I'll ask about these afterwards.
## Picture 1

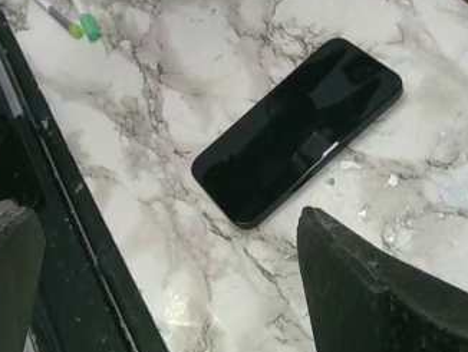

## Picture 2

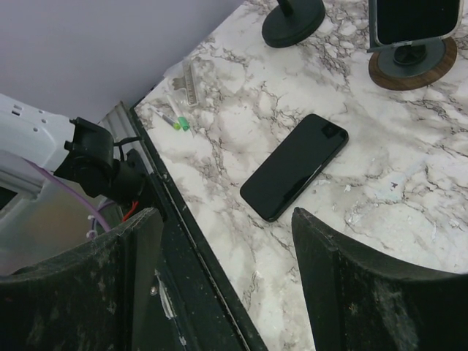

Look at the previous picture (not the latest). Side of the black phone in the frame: right.
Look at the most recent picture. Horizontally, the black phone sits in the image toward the right.
